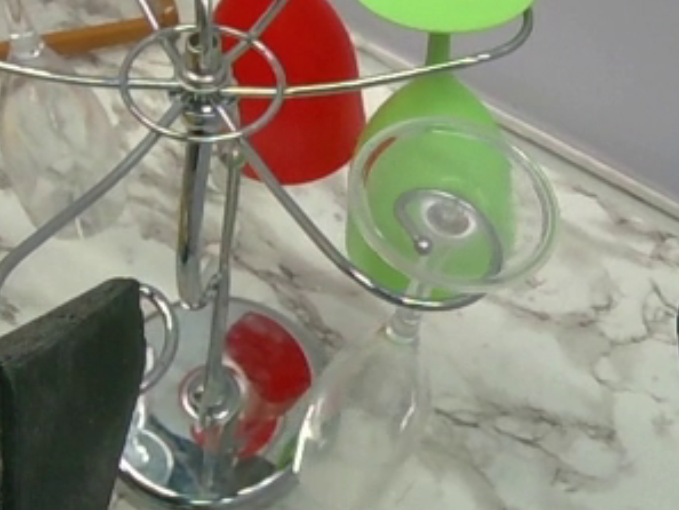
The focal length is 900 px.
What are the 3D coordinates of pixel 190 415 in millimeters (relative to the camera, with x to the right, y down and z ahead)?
(-89, 97, 577)

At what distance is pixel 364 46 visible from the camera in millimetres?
776

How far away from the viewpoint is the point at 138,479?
0.559 meters

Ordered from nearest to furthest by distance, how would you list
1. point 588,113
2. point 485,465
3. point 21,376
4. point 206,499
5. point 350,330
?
point 21,376 → point 206,499 → point 485,465 → point 350,330 → point 588,113

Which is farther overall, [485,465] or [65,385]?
[485,465]

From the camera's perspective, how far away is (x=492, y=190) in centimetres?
29.5

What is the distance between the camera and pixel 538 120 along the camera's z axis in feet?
2.457

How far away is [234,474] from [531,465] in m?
0.193

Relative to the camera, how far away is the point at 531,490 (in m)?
0.591

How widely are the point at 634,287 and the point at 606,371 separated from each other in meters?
0.079

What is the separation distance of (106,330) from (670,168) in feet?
2.149

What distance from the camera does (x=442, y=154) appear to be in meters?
0.298

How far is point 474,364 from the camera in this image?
0.633 meters

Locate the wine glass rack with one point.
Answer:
(190,213)

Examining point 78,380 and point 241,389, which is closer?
point 78,380

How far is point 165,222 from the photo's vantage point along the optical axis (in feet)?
2.186

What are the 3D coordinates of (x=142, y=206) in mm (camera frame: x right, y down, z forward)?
(-140, -36, 671)

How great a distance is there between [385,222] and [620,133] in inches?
19.26
